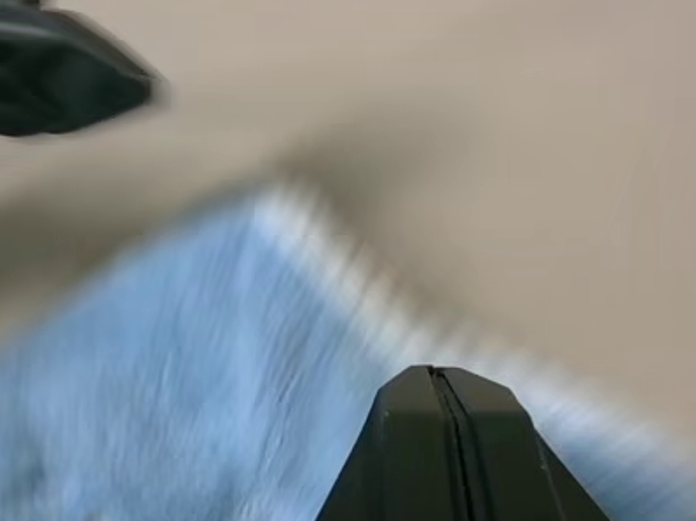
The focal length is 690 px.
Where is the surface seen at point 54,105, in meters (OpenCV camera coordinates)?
(-0.068, -0.036, 0.163)

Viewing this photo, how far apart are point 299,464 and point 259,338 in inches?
1.59

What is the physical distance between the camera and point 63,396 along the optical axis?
0.551 ft

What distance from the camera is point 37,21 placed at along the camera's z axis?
15.6 centimetres

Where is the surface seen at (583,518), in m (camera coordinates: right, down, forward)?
(0.022, 0.024, 0.063)

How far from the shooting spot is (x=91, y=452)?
15.5 cm

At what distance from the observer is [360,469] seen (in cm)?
6.8

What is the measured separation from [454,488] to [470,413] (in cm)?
1.0

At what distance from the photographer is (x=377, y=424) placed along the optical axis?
73 mm

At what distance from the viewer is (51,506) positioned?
148mm

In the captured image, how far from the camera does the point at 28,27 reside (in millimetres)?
155

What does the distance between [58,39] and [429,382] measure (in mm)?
121

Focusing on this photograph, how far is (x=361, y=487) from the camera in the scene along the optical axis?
0.066m

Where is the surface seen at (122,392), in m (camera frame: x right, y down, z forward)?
(-0.054, 0.032, 0.164)

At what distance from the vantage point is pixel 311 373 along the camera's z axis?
0.470 feet

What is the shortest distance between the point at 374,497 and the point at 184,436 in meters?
0.096
